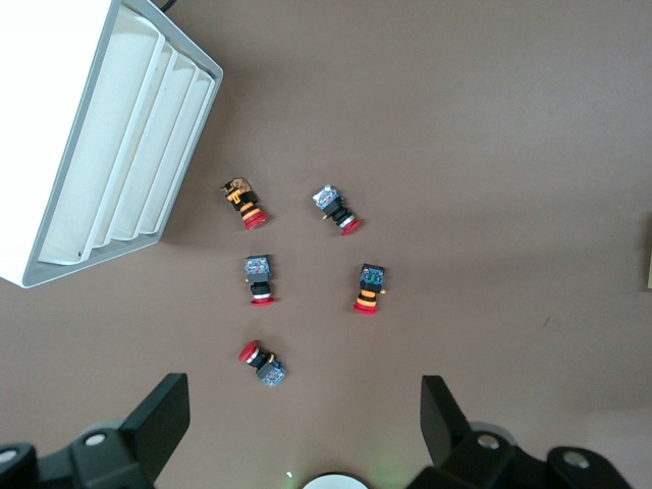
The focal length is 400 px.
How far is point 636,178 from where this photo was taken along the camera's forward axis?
607 millimetres

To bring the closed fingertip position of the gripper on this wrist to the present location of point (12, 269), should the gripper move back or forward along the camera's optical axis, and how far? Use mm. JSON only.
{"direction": "forward", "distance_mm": 189}

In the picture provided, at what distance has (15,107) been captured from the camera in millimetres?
330

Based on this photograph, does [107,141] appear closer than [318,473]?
Yes

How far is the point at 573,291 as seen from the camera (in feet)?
2.099

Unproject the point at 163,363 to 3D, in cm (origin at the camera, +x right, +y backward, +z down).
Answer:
(-28.4, -67.4, 19.6)

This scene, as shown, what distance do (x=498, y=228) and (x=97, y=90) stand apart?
1.836ft

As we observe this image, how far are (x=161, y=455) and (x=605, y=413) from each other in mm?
794

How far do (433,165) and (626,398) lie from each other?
52.3cm

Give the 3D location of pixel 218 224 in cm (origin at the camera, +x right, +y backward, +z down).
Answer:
(-17.7, -63.1, -3.9)

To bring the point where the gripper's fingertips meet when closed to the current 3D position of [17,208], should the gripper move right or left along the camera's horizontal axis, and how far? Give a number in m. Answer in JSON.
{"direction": "left", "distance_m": 0.264}

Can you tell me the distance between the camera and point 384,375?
0.671 meters

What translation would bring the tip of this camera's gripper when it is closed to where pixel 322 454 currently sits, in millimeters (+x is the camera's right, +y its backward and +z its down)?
(-2, -535, 305)

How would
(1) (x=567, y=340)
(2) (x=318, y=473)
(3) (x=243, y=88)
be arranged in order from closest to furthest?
(3) (x=243, y=88) < (1) (x=567, y=340) < (2) (x=318, y=473)

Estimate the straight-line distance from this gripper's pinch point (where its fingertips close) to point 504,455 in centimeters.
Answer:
8.6

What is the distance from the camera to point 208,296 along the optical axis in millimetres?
652

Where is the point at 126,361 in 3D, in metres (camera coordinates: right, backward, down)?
(-0.348, -0.675, 0.193)

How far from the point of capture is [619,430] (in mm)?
681

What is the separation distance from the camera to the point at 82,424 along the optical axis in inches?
27.43

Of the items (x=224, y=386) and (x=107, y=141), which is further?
(x=224, y=386)

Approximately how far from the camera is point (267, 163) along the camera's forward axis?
61.2 centimetres

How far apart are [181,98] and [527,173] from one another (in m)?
0.512

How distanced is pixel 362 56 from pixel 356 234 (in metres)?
0.267

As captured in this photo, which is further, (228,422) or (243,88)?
(228,422)

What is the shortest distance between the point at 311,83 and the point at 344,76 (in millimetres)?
51

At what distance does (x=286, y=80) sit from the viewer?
0.590 m

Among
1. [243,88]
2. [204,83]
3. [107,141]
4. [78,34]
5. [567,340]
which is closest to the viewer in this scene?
[78,34]
